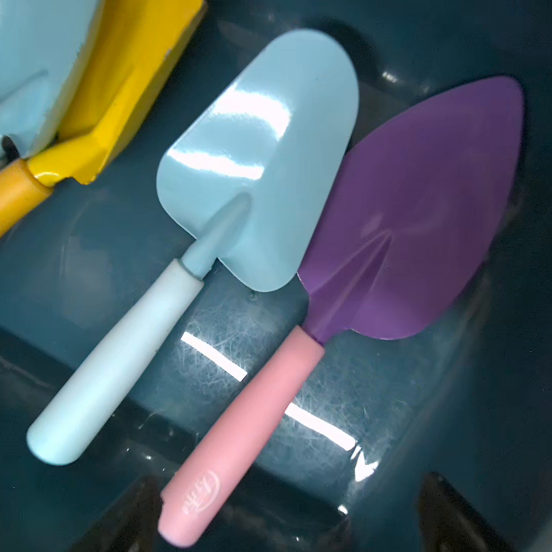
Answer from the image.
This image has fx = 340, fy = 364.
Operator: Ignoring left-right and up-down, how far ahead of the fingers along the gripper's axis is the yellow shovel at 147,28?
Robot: 3.9 in
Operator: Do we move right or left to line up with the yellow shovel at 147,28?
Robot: left
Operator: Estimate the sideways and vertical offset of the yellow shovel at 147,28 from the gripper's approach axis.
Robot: 2.3 in left and 4.6 in up
